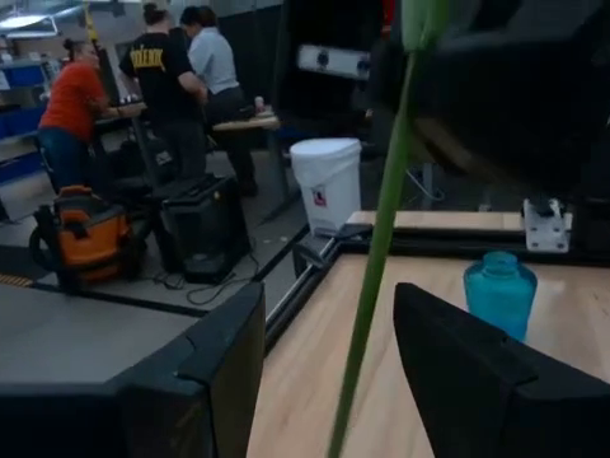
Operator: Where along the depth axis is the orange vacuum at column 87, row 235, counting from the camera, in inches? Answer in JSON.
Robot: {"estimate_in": 95}
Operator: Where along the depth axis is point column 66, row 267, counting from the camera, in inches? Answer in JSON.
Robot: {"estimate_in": 97}
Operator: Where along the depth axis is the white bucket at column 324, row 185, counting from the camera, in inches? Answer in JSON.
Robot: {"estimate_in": 98}
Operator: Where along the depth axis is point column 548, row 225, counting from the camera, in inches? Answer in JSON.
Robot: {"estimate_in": 24}
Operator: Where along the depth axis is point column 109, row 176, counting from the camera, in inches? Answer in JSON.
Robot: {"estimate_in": 132}
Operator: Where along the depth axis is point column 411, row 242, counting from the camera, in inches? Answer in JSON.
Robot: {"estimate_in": 26}
